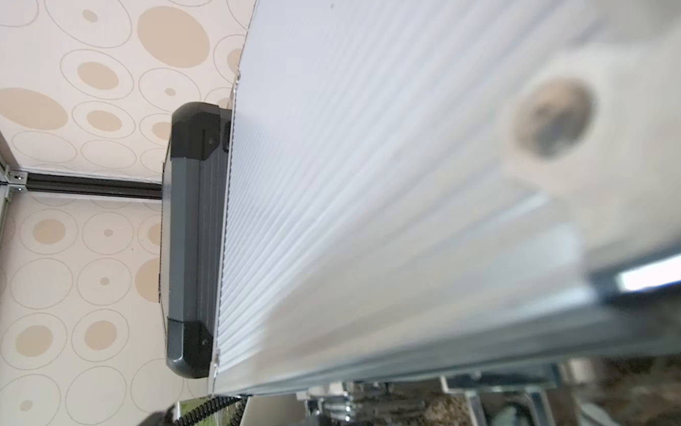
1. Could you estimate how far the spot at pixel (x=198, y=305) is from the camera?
about 11.1 inches
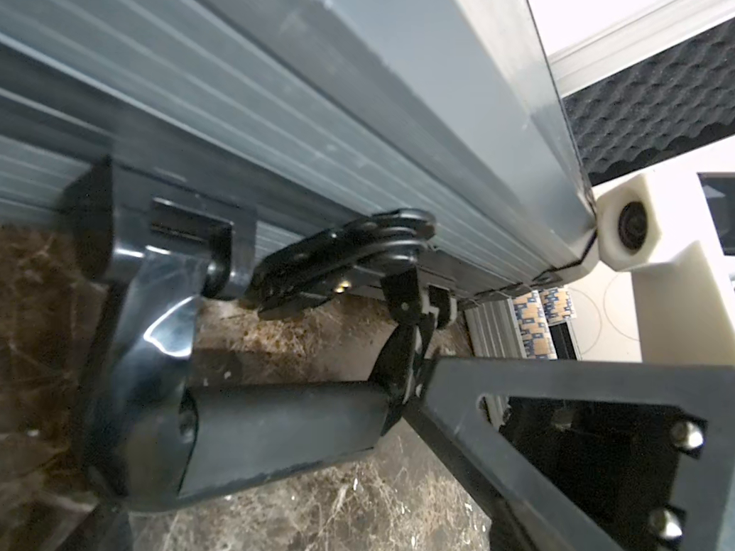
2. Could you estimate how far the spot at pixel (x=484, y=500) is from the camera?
about 5.6 inches
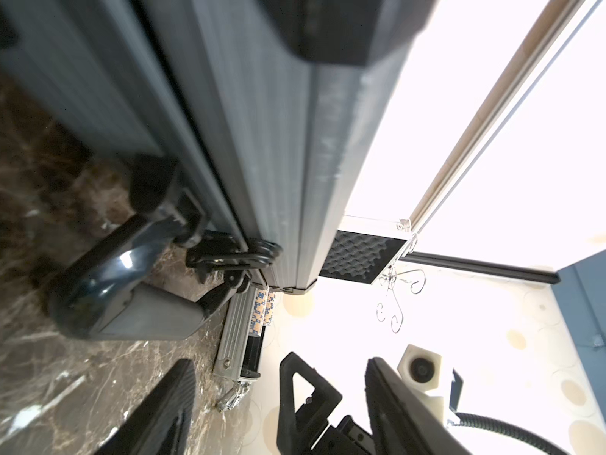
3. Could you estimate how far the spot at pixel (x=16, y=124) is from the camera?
about 2.7 inches
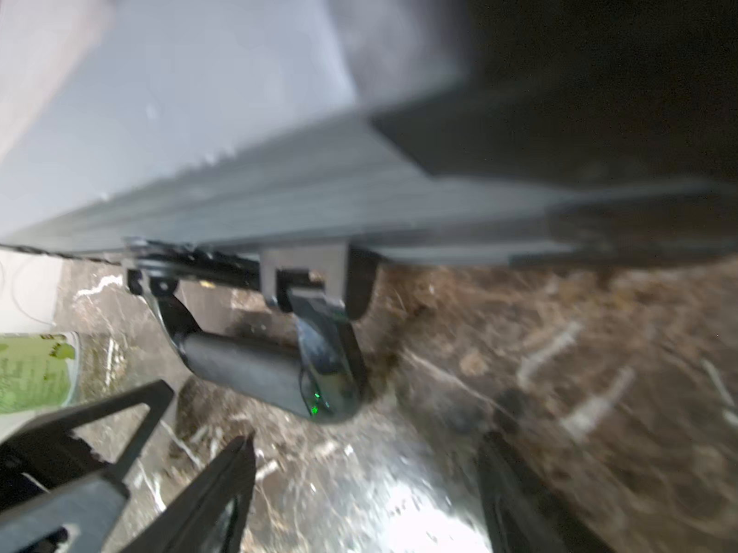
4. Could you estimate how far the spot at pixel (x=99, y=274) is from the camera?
about 12.6 inches
